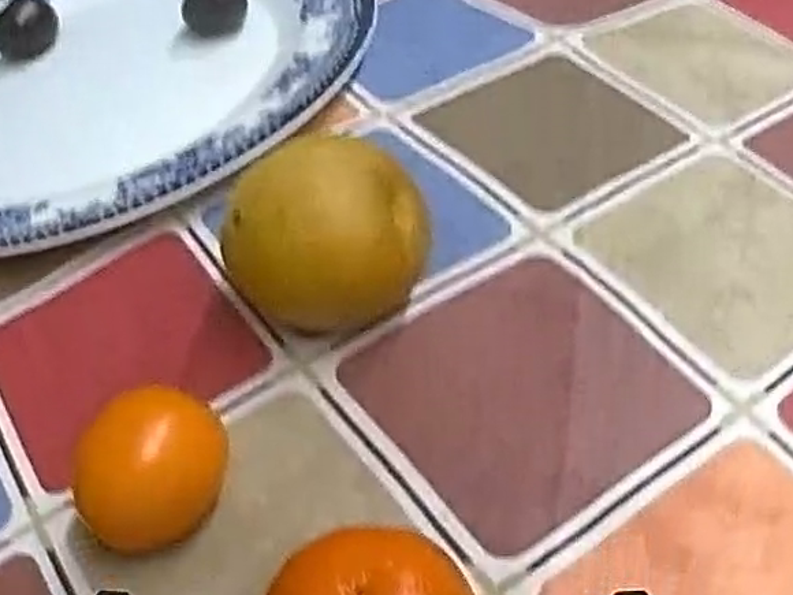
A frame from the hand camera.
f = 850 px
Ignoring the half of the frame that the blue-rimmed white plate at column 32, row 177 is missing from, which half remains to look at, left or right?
Left.
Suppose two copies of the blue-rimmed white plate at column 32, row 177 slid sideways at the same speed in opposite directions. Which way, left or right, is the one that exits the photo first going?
Left.
